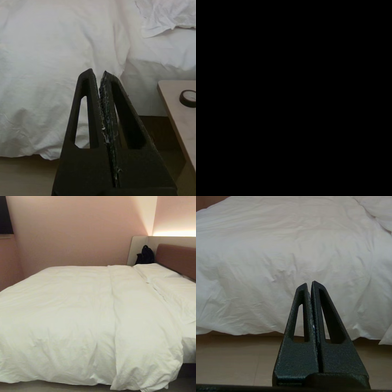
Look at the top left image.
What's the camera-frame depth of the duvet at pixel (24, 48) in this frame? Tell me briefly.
Approximately 634 mm.

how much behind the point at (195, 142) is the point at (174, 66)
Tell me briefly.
Approximately 186 mm.

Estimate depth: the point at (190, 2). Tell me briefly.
Its depth is about 763 mm.

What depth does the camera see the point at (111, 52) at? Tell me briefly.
The camera is 645 mm from the point at (111, 52).

